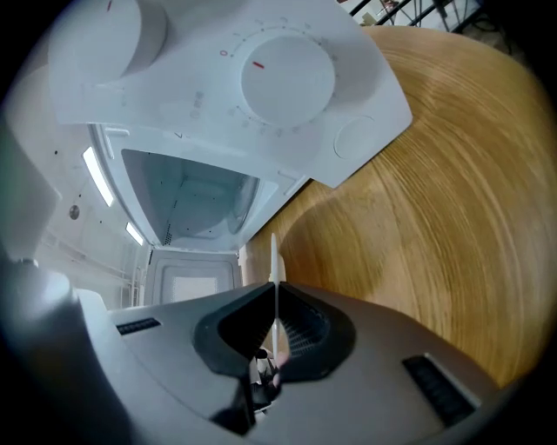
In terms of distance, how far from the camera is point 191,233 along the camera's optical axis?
1.028ft

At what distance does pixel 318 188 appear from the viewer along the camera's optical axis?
147 millimetres

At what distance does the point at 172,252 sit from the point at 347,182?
1.225 ft

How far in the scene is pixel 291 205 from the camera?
190 millimetres

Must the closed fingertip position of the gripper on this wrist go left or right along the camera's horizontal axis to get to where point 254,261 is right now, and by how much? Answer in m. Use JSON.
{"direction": "left", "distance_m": 0.047}

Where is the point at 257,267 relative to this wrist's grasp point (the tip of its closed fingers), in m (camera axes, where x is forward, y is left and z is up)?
(0.156, 0.039, -0.045)

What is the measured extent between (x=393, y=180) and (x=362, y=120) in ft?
0.177

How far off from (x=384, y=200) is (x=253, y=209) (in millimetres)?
179

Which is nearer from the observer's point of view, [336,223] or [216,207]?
[336,223]

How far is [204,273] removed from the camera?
286mm

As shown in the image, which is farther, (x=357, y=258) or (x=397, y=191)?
(x=357, y=258)

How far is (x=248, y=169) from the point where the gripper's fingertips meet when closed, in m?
0.108

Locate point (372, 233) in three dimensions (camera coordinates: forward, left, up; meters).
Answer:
(0.093, -0.076, -0.011)

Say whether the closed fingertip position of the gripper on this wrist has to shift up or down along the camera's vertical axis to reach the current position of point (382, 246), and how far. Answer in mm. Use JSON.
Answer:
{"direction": "up", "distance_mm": 33}

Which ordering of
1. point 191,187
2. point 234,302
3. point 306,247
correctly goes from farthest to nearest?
point 191,187 > point 306,247 > point 234,302

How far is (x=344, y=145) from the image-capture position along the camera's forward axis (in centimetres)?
7.8

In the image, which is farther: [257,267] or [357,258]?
[257,267]

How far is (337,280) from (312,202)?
0.294 feet

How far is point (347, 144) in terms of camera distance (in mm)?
77

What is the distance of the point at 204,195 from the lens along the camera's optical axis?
15.26 inches

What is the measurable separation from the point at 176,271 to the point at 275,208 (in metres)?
0.276

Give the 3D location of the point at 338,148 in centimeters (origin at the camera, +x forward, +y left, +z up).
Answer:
(8.0, -4.1, 5.0)

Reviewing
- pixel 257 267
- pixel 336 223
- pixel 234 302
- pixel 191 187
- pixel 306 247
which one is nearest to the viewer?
pixel 234 302

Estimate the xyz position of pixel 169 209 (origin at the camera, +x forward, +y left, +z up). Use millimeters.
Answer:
(292, 295, 28)

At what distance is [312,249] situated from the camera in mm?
146

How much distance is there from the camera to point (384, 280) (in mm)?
79

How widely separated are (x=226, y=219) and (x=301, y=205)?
28.1 cm
